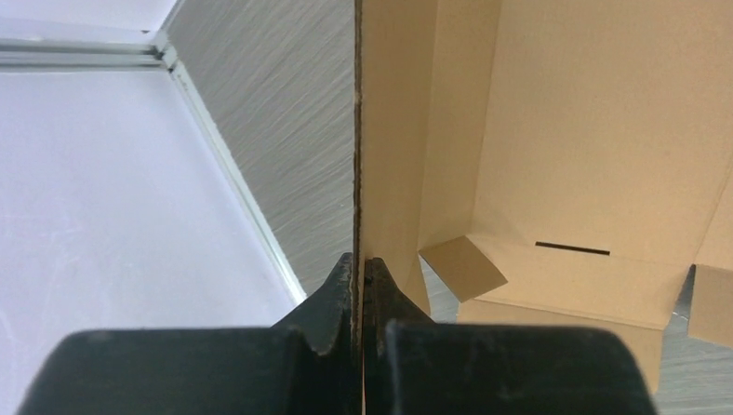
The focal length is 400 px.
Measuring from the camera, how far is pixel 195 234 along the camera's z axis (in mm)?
615

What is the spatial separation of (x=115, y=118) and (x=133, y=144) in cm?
4.5

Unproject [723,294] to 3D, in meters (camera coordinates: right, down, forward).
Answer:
(0.276, 0.067, 0.307)

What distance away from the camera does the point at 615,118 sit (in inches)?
12.29

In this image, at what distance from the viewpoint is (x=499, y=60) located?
0.328 meters

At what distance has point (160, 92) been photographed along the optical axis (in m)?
0.667

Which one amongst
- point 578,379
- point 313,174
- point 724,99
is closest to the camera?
point 578,379

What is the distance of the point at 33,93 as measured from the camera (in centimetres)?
52.5

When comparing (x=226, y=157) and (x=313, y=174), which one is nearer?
(x=313, y=174)

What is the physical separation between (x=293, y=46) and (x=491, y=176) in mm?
285

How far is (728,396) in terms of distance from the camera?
1.126 feet

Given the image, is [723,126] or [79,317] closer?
[723,126]

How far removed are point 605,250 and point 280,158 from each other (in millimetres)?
393

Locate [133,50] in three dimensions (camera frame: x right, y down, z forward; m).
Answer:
(-0.366, -0.246, 0.628)

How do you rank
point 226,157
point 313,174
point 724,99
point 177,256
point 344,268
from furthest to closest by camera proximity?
point 226,157, point 177,256, point 313,174, point 724,99, point 344,268

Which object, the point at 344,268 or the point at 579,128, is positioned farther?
the point at 579,128

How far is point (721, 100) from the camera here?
11.21 inches

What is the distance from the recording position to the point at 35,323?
0.433 meters

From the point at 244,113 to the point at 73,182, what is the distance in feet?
0.776

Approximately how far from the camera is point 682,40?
282mm

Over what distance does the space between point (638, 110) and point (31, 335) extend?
619mm

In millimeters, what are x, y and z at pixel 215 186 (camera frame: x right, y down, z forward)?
(-251, -34, 666)

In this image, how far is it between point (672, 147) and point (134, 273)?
1.970 ft
